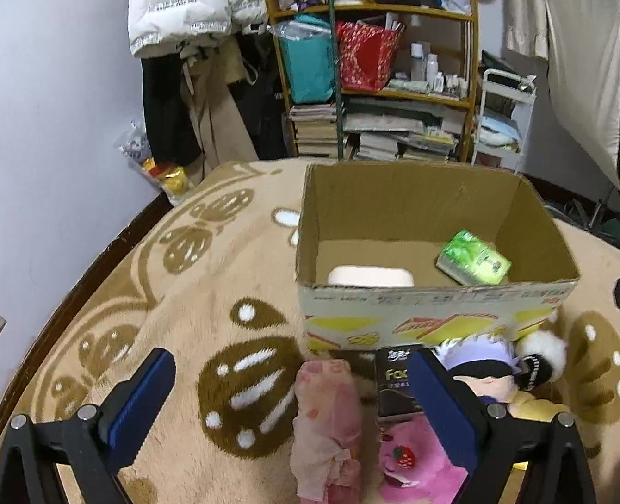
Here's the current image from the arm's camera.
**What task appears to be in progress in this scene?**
Sorting items into a box

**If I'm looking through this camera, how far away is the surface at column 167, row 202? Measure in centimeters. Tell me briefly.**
I'd say 122.4 cm.

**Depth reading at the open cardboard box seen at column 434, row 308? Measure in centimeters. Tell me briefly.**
Depth: 18.6 cm.

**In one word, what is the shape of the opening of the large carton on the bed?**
Rectangular

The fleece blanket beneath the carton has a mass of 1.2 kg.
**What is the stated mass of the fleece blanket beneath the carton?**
1.2 kg

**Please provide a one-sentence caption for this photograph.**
Two gripper arms extend over a patterned blanket holding an open carton, plush toys and a rolled pink cloth.

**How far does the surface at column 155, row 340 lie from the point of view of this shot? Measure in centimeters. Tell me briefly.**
I'd say 27.2 cm.

